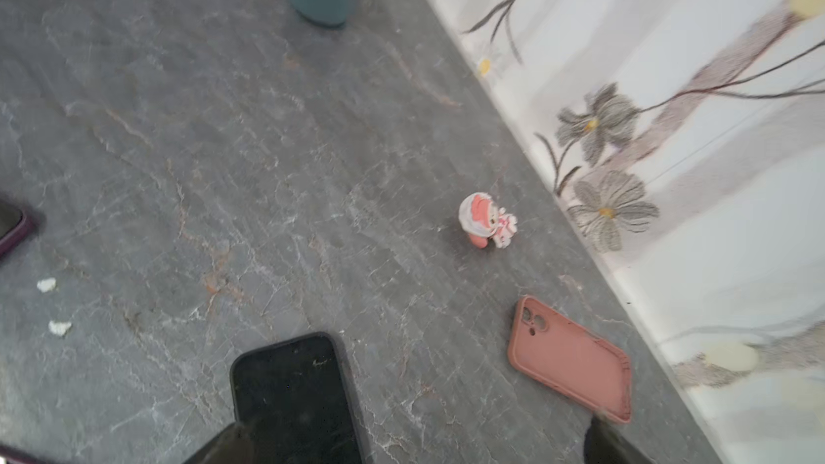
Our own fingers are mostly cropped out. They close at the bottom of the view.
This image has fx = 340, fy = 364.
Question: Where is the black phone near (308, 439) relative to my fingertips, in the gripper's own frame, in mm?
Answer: In gripper coordinates, the offset from the fingertips to the black phone near (308, 439) is 72 mm left, 127 mm down and 92 mm forward.

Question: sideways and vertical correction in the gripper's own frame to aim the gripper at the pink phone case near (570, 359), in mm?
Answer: The gripper should go 167 mm right and 167 mm down.

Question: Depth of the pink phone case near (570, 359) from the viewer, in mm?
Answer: Roughly 353 mm from the viewpoint.

